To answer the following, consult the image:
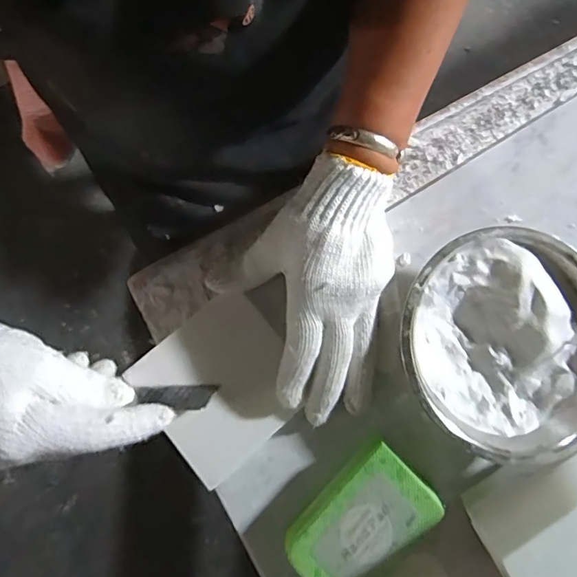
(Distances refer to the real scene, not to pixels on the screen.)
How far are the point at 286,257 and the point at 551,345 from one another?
195mm

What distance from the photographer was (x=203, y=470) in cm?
35.8

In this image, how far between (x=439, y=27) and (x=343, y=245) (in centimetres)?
15.8

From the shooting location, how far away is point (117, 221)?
1225mm

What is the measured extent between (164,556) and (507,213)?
3.719ft

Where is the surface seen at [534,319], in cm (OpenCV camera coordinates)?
(17.2, 1.8, 32.5)

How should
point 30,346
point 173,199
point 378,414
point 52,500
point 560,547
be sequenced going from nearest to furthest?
point 560,547 < point 30,346 < point 378,414 < point 173,199 < point 52,500

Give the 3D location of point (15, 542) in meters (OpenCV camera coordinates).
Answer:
(-0.600, 0.539, 1.224)

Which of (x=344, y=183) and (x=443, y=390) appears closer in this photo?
(x=344, y=183)

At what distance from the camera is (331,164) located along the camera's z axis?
30.5 centimetres

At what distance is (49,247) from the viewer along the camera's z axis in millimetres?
1145

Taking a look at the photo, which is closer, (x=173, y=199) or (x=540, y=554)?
(x=540, y=554)

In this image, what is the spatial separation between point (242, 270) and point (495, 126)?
24.2 cm

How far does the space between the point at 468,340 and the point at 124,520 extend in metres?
1.092

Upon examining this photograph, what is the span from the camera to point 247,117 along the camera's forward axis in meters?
0.395

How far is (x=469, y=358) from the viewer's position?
1.140 ft

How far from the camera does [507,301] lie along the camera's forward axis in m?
0.327

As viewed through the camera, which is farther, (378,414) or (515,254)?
(378,414)

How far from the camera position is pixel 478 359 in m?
0.346

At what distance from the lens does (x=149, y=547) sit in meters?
1.199

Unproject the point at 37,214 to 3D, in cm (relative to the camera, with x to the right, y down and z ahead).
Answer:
(-59.3, -18.9, 114.5)

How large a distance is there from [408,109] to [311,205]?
9.5cm

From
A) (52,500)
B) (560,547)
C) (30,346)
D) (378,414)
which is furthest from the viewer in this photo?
(52,500)
